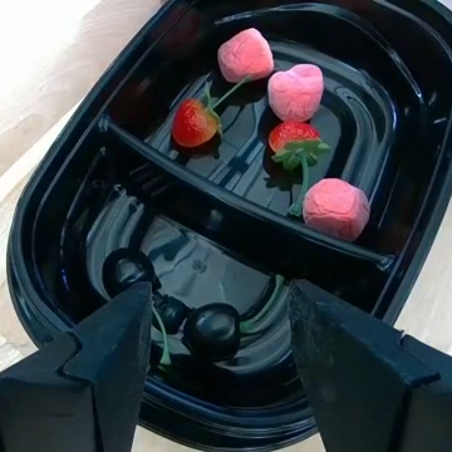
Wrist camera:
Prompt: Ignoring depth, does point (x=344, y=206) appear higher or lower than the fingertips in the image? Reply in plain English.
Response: In the image, point (x=344, y=206) appears higher than the fingertips.

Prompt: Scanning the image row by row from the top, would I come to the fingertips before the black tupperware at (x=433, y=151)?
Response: No.

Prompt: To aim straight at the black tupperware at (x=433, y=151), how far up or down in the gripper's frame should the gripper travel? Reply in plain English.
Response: The gripper's vertical error to the black tupperware at (x=433, y=151), expressed in its own frame, is 1.0 inches up.

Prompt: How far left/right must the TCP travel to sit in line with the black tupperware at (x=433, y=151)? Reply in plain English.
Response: The arm's lateral step to align the jaws with the black tupperware at (x=433, y=151) is 4.3 inches to the right.

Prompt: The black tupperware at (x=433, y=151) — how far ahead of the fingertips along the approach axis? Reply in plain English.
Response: The gripper's remaining advance to be level with the black tupperware at (x=433, y=151) is 3.5 inches.

